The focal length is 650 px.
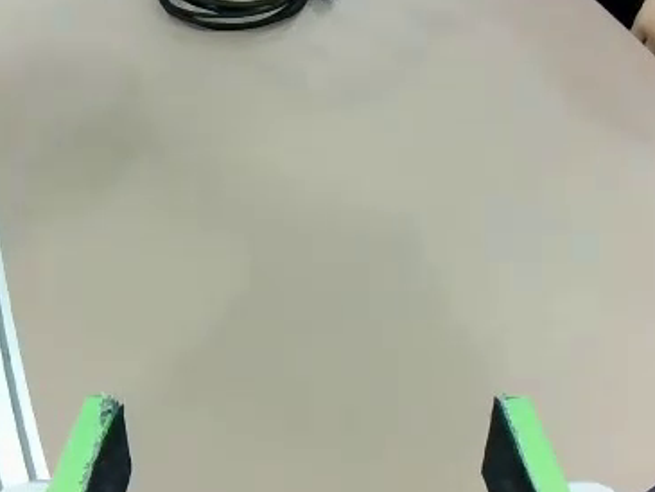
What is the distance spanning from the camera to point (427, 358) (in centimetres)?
37.1

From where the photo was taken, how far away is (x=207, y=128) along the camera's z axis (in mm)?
462

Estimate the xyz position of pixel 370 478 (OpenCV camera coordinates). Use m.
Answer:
(0.024, 0.122, 0.328)

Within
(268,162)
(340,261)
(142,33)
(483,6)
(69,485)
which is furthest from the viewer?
(483,6)

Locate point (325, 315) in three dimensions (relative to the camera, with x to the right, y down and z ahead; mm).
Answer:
(-1, 41, 382)

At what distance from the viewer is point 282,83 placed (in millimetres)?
496

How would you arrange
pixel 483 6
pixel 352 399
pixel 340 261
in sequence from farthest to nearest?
pixel 483 6, pixel 340 261, pixel 352 399

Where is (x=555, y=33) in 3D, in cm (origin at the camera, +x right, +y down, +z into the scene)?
(21.8, -20.0, 57.0)

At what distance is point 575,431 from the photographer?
0.350m

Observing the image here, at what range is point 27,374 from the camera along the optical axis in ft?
1.128

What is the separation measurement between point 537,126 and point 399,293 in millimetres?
199

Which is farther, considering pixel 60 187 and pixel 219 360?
pixel 60 187

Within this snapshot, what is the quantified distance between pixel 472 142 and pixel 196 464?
30.1cm

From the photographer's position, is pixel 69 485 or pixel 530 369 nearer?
pixel 69 485

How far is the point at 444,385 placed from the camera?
362mm

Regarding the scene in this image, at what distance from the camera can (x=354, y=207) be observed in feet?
1.411

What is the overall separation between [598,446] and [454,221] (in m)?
0.173

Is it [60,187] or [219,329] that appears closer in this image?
[219,329]

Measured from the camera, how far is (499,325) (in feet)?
1.270

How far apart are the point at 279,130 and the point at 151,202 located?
4.27 inches

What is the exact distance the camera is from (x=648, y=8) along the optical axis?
61.3 centimetres

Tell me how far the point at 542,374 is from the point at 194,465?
20.7 cm

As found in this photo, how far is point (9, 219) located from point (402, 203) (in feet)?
0.876
